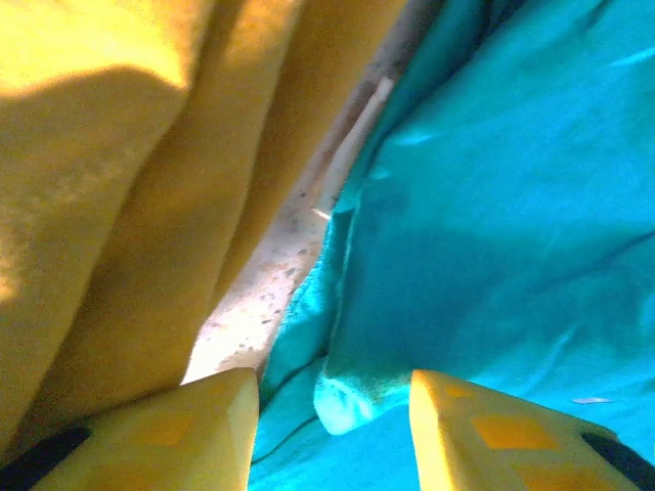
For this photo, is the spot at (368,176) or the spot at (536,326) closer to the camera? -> The spot at (368,176) is closer.
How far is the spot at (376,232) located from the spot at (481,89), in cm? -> My estimate is 4.7 cm.
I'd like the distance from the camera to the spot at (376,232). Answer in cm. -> 11.5 cm or so.
